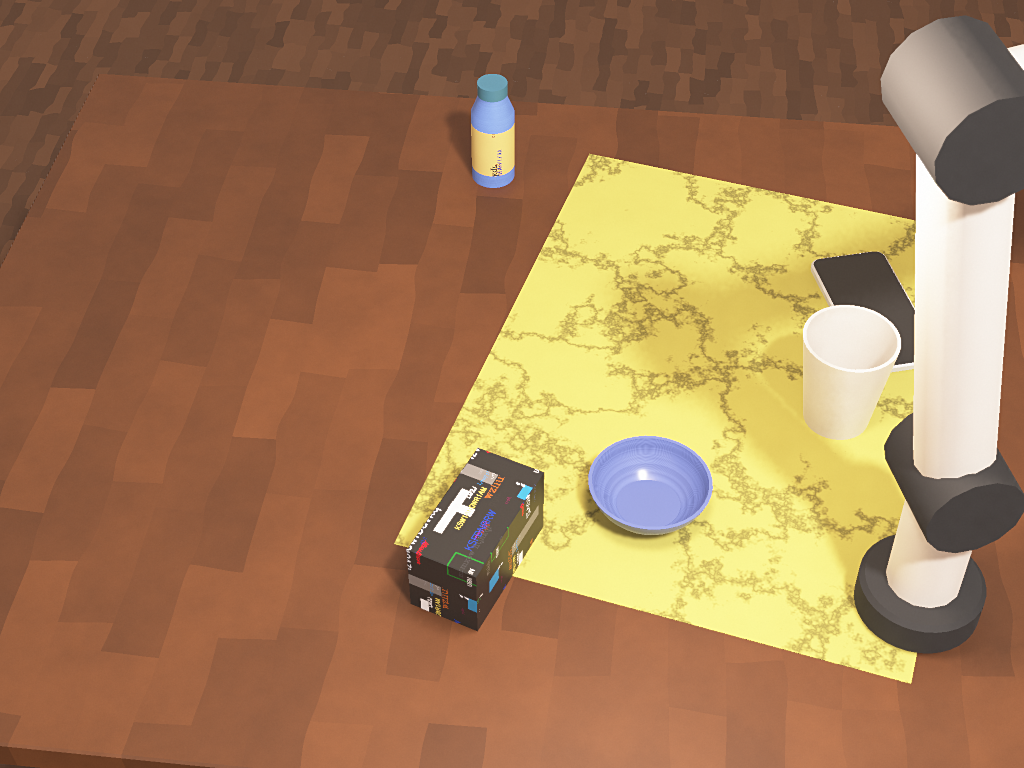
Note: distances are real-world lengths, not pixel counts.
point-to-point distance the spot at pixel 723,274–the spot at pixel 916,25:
171 cm
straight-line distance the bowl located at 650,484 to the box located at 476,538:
19 cm
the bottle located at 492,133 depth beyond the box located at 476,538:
37 cm
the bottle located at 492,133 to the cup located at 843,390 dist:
47 cm
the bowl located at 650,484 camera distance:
136 cm
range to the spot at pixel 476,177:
165 cm
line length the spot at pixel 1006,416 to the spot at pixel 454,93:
167 cm
